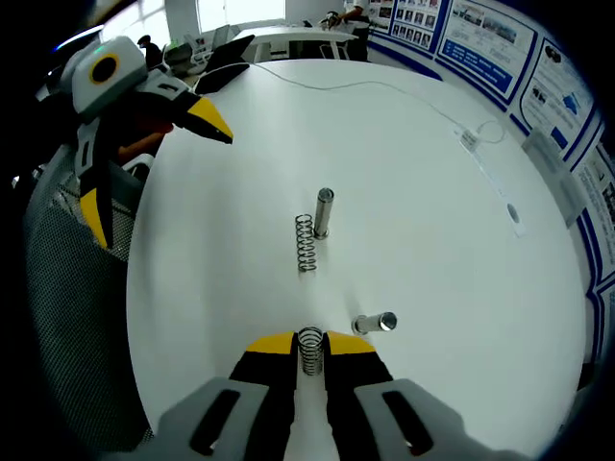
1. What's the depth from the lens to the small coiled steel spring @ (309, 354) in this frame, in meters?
~0.118 m
